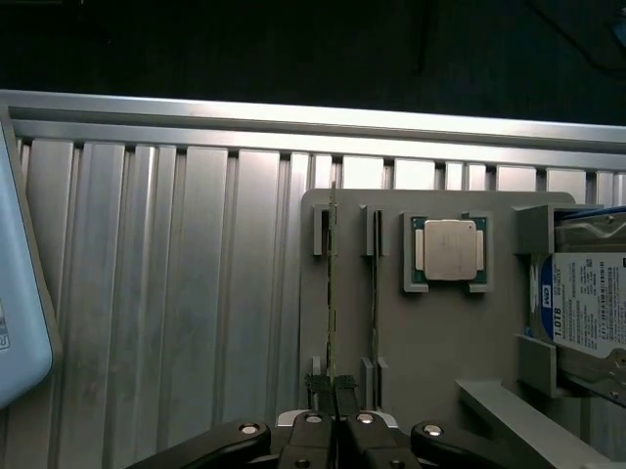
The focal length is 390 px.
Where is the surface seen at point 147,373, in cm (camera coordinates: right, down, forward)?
(-12.2, 10.0, 28.4)

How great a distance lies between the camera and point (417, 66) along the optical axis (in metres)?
1.156

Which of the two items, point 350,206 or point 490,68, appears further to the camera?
point 490,68

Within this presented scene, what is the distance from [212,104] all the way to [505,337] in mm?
283

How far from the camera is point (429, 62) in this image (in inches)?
45.62

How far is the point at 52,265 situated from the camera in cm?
28.6

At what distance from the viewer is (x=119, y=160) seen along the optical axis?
291 millimetres

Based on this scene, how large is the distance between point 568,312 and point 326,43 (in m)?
1.115

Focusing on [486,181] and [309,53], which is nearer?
[486,181]

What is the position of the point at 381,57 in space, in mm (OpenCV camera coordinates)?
(210, -548, 1153)

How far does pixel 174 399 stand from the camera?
0.927 ft

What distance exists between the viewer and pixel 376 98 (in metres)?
1.143

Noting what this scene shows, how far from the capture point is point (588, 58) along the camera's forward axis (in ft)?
3.894

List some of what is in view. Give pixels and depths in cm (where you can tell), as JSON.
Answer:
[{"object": "processor", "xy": [450, 249], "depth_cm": 27.3}, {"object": "blue-labelled hard drive", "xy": [587, 312], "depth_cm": 22.4}, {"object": "ram", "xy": [333, 283]}, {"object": "grey holder", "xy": [429, 343], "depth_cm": 28.3}]

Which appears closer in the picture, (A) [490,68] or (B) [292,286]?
(B) [292,286]

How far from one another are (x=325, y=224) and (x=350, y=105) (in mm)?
953

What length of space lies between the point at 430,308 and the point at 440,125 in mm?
141

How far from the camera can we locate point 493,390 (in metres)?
0.269
